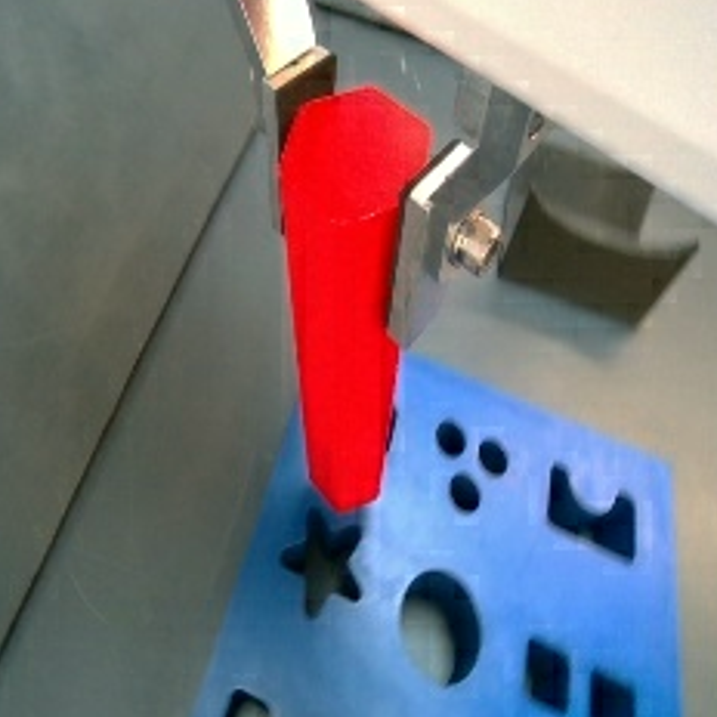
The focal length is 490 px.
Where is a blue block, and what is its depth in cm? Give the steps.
Pixel: (542, 542)
Opposite edges: (251, 551), (672, 551)
Size in the image = 672 - 251 = 421 px
True size ≈ 23.9 cm
Depth = focal length × true size / size in the image = 490 × 23.9 / 421 = 27.8 cm
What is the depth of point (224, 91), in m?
0.44
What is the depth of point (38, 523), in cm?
29.6
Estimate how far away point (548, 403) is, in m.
0.37
